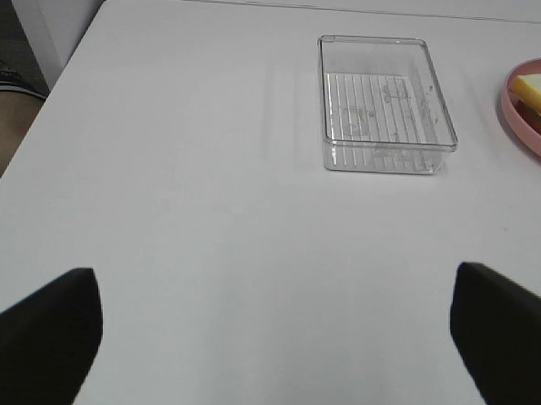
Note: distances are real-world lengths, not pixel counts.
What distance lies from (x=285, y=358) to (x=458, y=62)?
47.3 cm

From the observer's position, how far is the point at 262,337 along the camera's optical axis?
0.364 m

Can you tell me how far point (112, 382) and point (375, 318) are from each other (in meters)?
0.209

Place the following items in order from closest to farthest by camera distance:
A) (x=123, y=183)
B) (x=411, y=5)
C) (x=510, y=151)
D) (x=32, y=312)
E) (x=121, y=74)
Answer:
(x=32, y=312) → (x=123, y=183) → (x=510, y=151) → (x=121, y=74) → (x=411, y=5)

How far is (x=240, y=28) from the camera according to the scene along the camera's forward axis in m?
0.637

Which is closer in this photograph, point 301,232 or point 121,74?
point 301,232

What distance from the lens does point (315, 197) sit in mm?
455

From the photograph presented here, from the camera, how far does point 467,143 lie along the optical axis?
0.513 metres

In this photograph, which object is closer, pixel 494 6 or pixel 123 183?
pixel 123 183

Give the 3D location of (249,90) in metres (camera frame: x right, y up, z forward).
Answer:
(-0.026, 0.140, 0.554)

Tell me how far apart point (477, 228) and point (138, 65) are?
1.455 feet

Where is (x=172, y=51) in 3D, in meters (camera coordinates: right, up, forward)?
(-0.132, 0.203, 0.596)

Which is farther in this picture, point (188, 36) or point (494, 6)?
point (494, 6)

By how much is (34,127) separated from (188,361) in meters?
0.320

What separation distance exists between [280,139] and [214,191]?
104 millimetres

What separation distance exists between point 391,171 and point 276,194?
0.127 metres

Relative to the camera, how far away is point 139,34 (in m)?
0.617

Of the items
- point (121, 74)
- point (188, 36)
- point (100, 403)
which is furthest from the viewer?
point (188, 36)

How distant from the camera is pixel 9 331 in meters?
0.087

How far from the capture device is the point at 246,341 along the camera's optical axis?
36.1 cm

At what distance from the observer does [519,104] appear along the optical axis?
21.20 inches

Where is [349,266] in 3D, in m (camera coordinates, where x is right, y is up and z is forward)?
(0.071, -0.058, 0.407)

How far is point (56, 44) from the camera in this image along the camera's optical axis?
0.552 metres
